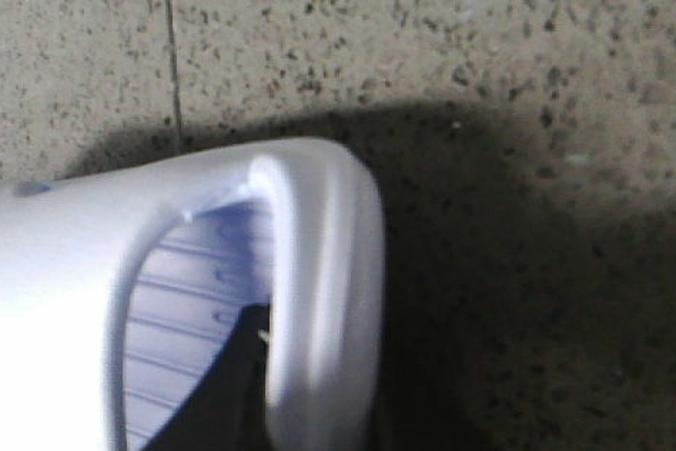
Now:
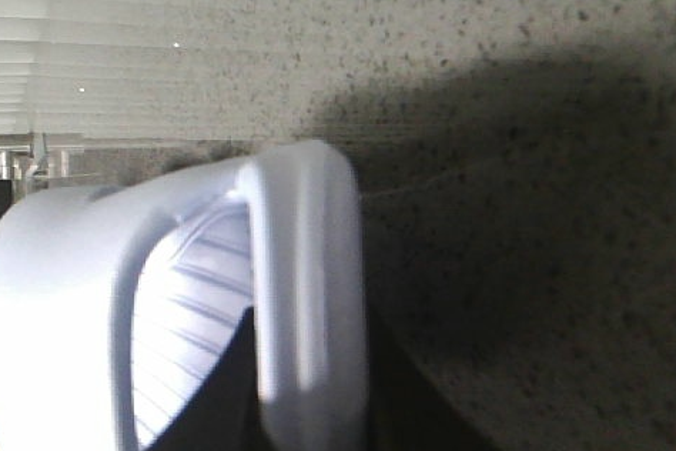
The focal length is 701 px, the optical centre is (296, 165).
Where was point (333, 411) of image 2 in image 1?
moved
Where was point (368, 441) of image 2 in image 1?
on the gripper
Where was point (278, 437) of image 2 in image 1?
on the gripper
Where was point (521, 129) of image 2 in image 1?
[59, 102]
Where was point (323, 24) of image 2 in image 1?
out of view
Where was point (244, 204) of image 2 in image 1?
moved
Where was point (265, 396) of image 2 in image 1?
moved
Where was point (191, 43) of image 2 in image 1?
out of view
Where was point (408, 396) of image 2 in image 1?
on the gripper
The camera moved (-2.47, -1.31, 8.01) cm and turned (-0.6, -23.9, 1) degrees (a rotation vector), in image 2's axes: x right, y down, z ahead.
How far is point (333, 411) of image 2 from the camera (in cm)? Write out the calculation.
Match in image 1: it moved, so can't triangulate
Estimated depth ≈ 8.3 cm
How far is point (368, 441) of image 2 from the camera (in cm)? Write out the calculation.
Match in image 1: it moves with the camera, so can't triangulate
Estimated depth ≈ 8.2 cm
